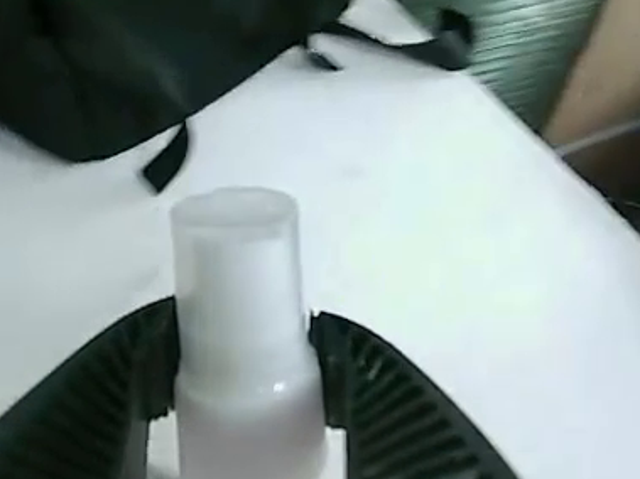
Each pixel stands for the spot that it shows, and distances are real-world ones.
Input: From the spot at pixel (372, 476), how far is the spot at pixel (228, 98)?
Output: 53.1 cm
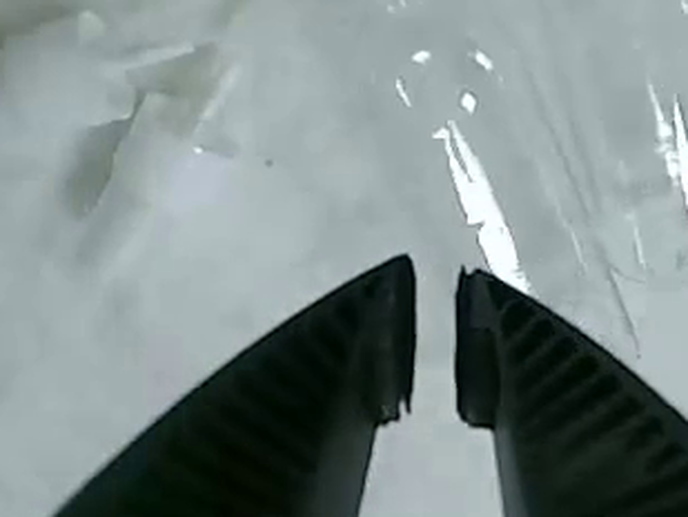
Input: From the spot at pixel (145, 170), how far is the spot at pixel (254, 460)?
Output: 13.7 cm
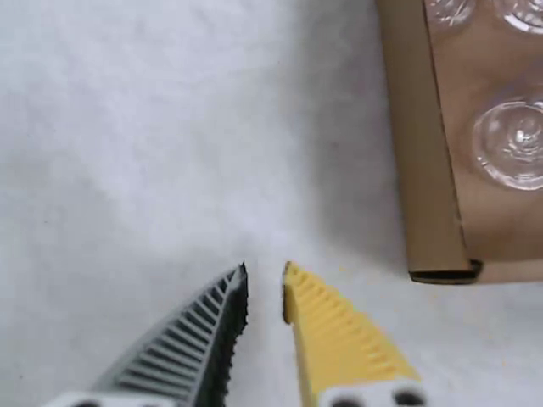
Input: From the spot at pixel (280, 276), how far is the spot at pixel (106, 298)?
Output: 6.9 cm
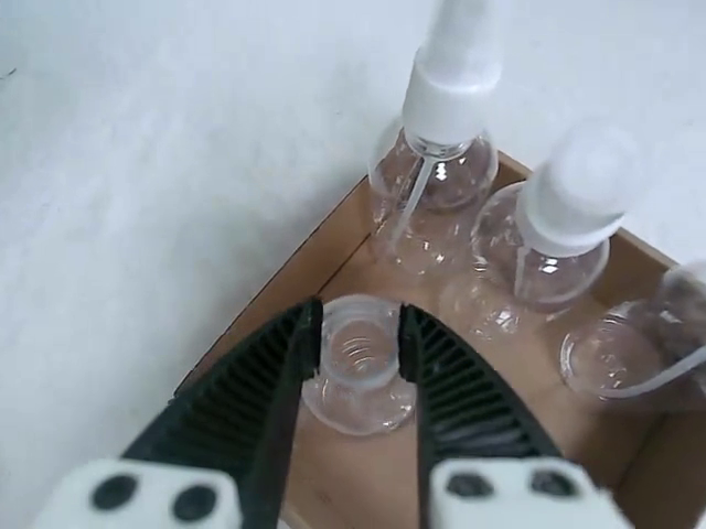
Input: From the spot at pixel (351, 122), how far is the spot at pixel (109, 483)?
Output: 23.2 cm
